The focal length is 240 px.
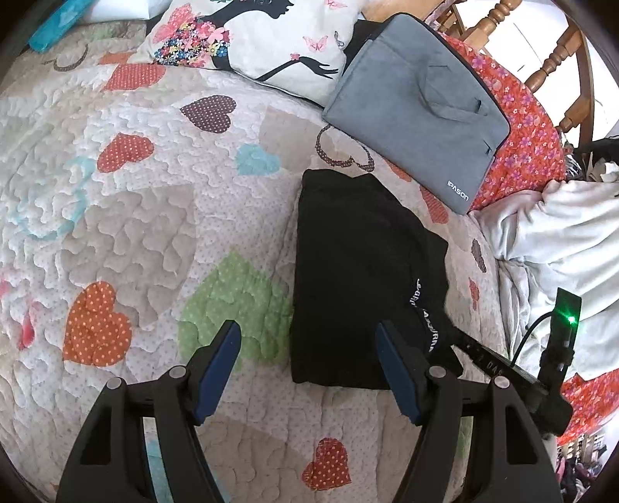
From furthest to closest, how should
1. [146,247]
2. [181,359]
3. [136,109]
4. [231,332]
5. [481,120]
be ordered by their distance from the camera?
1. [481,120]
2. [136,109]
3. [146,247]
4. [181,359]
5. [231,332]

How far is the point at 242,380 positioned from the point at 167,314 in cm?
6.6

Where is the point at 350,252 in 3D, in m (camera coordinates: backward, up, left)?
(-0.169, 0.006, -0.030)

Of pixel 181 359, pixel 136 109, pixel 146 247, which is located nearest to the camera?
pixel 181 359

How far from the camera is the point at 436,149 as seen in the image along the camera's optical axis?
377 mm

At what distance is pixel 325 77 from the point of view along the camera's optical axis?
0.304m

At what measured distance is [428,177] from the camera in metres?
0.405

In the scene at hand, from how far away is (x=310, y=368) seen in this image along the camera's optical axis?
0.141 metres

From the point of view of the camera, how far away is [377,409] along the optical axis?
16.7 cm

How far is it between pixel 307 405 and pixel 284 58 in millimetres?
432

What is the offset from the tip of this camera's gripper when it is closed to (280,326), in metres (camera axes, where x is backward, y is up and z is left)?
(-0.040, -0.015, 0.020)

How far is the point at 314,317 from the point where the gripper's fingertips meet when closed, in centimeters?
1.7

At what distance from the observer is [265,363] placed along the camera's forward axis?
0.496 feet

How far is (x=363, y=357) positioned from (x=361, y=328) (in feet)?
0.067

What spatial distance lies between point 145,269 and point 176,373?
4.23 inches

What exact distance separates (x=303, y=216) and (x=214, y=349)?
0.129 meters

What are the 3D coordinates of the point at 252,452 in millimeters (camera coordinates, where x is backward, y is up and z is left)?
(-115, -126, 36)

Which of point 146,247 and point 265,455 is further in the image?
point 146,247

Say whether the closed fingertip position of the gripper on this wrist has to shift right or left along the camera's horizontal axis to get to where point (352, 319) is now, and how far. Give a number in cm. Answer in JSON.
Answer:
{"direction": "right", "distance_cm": 2.9}

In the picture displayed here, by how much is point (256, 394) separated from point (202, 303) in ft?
0.238

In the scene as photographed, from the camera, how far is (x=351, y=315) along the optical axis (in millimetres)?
150

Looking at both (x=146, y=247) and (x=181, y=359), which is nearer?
(x=181, y=359)

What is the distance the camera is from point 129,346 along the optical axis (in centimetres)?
11.2

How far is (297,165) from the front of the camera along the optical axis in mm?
269

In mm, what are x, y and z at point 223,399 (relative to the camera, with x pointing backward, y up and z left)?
(-126, -89, 54)

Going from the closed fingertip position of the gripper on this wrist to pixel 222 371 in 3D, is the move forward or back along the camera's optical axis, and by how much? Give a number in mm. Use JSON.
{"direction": "back", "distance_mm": 46}

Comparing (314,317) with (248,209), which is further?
(248,209)
